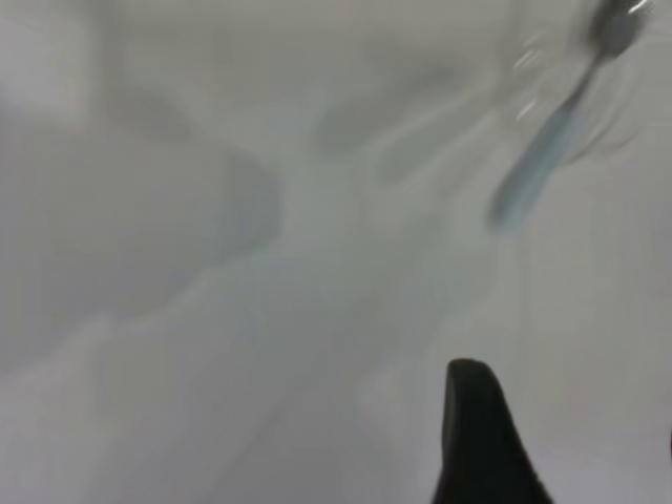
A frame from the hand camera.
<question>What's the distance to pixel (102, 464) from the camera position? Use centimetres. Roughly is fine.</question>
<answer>Roughly 19 centimetres.</answer>
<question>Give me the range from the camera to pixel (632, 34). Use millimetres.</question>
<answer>Roughly 281 millimetres.</answer>
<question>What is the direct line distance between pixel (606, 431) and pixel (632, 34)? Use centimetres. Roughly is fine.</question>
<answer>Roughly 25 centimetres.</answer>
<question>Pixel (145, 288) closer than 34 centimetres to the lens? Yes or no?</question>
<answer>Yes.</answer>
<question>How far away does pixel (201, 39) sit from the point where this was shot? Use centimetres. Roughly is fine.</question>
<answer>Roughly 16 centimetres.</answer>
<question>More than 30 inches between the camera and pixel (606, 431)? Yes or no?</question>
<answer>No.</answer>
